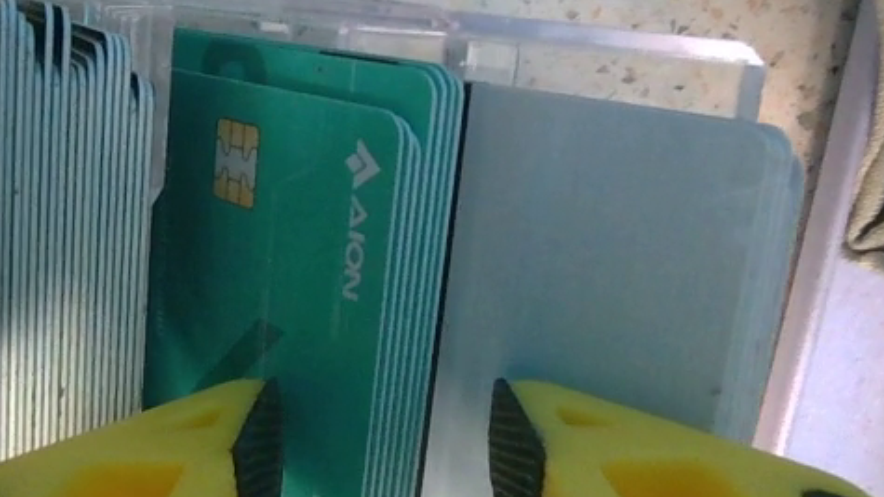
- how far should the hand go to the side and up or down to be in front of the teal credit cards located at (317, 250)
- 0.8 cm left; 2.4 cm up
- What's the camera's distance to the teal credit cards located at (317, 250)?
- 8.5 cm
